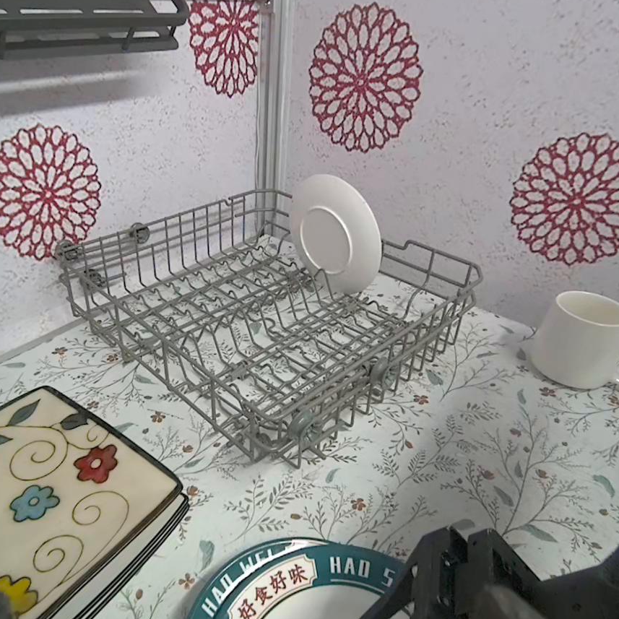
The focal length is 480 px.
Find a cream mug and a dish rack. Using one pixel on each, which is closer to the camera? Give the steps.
Cream mug: at (588, 323), depth ≈ 57.7 cm
Dish rack: at (279, 354), depth ≈ 65.5 cm
Comparison: 57.7 < 65.5
Answer: cream mug
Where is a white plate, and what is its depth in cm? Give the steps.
Pixel: (337, 240)
Edge pixels: (297, 250), (373, 216)
Span in the image = √((373 - 297)² + (250 - 216)²) = 83 px
True span ≈ 12.5 cm
Depth = focal length · true span / span in the image = 480 · 12.5 / 83 = 72.3 cm
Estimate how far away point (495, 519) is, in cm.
45.4
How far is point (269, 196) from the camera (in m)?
1.007
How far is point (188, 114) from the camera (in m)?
0.811
